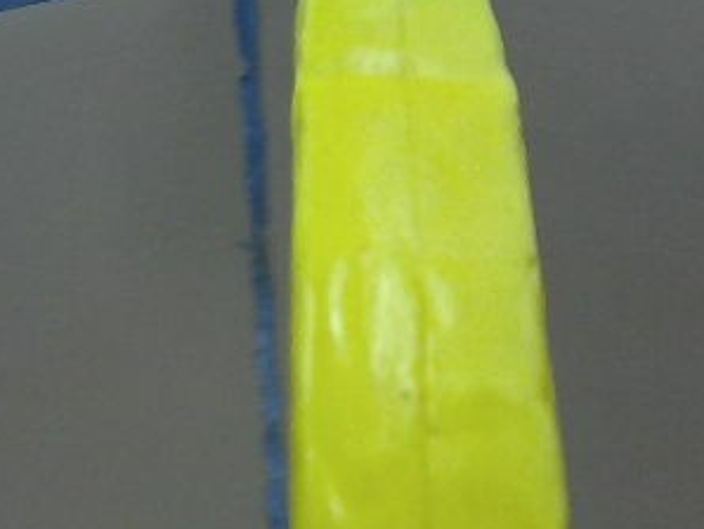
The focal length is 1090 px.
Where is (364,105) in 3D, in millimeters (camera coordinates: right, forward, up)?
(2, 134, 20)

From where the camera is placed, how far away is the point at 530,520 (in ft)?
0.406

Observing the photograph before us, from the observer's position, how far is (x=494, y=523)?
0.123 meters

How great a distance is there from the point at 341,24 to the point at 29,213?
0.304 meters

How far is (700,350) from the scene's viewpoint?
1.098 ft

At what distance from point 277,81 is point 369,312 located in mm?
271

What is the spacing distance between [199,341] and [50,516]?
3.43 inches

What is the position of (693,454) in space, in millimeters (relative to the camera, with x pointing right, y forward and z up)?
(102, 334, -56)

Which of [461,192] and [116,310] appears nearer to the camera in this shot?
[461,192]

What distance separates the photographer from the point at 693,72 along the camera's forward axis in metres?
0.339

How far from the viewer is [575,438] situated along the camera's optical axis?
0.346 metres

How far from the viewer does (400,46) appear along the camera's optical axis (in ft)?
0.447

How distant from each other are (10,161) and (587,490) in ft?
0.804

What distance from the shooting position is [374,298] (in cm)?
12.6

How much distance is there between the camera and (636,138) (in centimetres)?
34.4

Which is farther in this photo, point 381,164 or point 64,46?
point 64,46

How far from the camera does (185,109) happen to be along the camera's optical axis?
15.64 inches

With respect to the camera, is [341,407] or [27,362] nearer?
[341,407]

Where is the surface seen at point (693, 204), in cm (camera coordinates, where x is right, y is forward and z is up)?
(10.5, 33.7, 1.9)

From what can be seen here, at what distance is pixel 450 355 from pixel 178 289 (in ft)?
0.915

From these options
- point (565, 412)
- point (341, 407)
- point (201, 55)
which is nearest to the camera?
point (341, 407)

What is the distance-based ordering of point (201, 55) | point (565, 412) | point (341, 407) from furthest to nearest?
point (201, 55) > point (565, 412) > point (341, 407)
